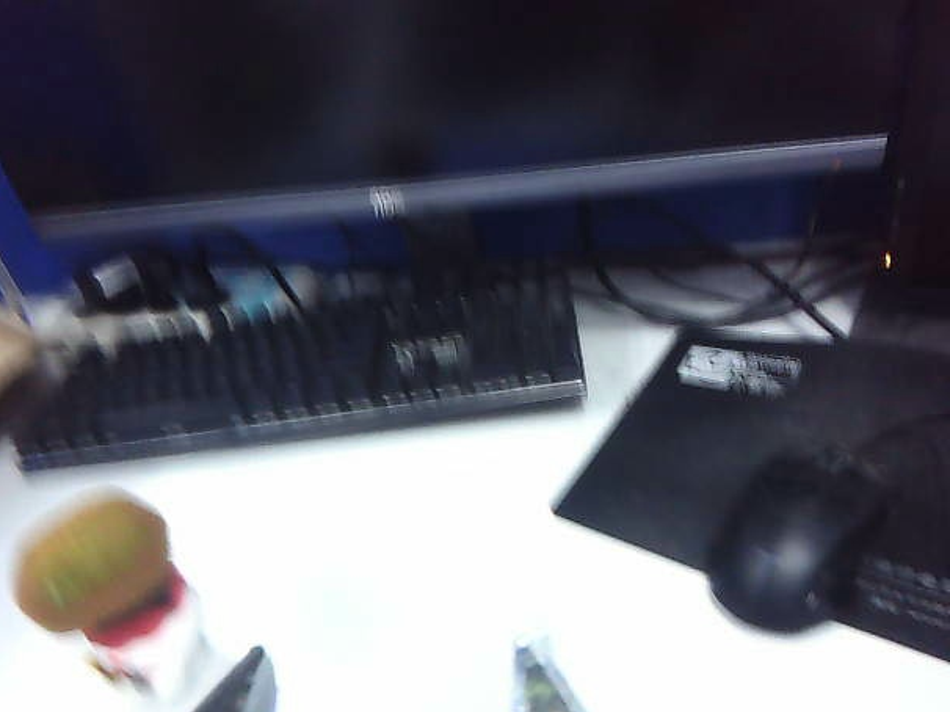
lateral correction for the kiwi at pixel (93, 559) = left
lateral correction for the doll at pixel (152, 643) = left
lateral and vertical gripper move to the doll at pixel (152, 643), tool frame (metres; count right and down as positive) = [-0.144, 0.216]
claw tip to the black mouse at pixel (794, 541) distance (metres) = 0.296
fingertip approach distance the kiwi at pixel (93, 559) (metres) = 0.170
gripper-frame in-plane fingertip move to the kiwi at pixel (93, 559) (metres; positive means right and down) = [-0.161, 0.162]
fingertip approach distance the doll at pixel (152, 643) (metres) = 0.166
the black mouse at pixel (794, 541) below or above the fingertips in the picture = above
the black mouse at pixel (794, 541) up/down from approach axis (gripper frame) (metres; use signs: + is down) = 0.161
